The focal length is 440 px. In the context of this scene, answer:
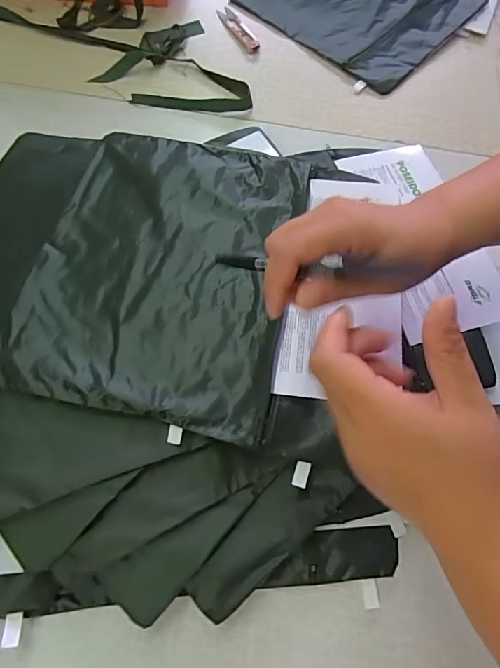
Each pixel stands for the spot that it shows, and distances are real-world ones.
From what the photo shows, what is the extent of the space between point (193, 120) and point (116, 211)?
173 mm

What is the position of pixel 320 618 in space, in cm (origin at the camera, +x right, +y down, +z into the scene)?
(5.1, 19.6, 35.2)

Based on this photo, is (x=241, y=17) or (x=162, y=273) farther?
(x=241, y=17)

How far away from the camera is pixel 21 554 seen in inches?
13.43

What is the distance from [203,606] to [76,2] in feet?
2.300

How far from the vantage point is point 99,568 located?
0.338 m

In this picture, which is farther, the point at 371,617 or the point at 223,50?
the point at 223,50

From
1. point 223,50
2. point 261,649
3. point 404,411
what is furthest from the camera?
point 223,50

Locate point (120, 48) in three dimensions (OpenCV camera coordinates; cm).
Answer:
(-16.8, -37.1, 52.7)

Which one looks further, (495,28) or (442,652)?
(495,28)

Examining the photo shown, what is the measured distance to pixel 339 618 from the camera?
1.155ft

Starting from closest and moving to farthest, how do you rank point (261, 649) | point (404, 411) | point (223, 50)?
point (404, 411), point (261, 649), point (223, 50)

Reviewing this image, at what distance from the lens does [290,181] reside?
1.349 ft

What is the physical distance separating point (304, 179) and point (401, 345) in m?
0.179

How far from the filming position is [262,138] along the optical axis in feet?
1.480

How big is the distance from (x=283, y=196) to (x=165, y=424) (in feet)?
0.738

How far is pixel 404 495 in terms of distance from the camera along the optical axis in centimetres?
23.0

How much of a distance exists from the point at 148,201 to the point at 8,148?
0.657 ft

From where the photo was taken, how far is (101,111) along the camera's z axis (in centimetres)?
50.1

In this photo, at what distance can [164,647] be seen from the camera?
1.142ft

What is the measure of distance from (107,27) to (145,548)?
1.961 feet

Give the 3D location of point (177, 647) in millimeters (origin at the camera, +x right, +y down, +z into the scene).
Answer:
(-49, 209, 348)

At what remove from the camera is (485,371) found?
14.10 inches
